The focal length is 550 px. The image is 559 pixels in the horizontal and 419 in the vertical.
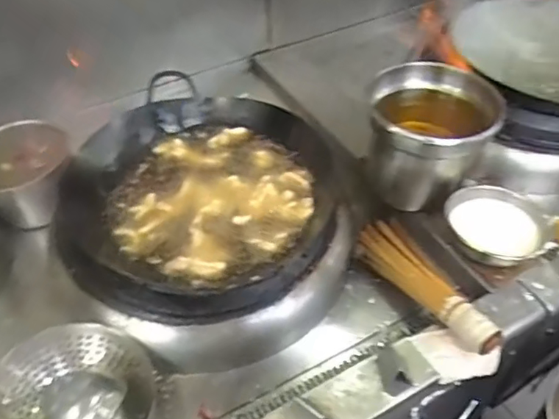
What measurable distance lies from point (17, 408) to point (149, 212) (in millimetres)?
343

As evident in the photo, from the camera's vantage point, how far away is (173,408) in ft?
2.790

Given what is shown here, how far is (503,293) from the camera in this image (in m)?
0.923

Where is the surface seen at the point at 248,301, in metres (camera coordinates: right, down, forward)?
(-0.048, 0.143, 0.849)

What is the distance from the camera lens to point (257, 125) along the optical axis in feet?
3.453

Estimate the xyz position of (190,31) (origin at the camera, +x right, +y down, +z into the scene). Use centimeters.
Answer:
(-21.6, -43.5, 133.5)

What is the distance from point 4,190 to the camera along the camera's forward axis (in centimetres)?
103.5

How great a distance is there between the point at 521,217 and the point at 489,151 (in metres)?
0.210

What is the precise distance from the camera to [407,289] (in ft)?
3.084

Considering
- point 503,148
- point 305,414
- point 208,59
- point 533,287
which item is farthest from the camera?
point 208,59

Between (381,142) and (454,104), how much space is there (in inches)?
8.22

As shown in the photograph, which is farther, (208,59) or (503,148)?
(208,59)

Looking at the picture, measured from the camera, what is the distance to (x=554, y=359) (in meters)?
1.249

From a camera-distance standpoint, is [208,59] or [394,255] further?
[208,59]

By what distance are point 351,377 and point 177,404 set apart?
0.276 metres

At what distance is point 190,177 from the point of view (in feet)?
3.060

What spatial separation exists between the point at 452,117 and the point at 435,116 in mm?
34

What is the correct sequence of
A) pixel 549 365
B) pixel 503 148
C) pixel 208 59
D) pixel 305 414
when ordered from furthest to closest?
pixel 208 59 → pixel 549 365 → pixel 503 148 → pixel 305 414

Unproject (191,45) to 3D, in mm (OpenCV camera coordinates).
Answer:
(-219, -409, 1362)

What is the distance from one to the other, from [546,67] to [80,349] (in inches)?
41.83

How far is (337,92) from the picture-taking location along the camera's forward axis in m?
1.291

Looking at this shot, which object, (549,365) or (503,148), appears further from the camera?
(549,365)

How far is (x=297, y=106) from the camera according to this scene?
1323 millimetres
